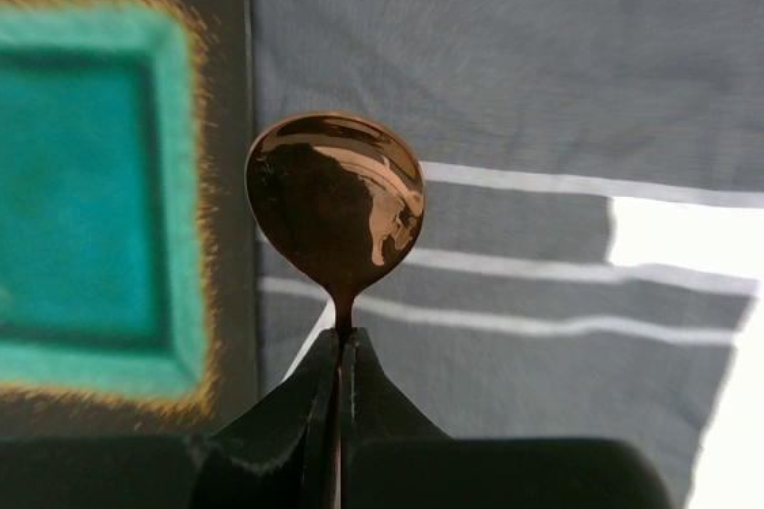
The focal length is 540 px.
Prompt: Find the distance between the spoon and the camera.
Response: 0.12 meters.

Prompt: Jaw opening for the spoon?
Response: 0.04 meters.

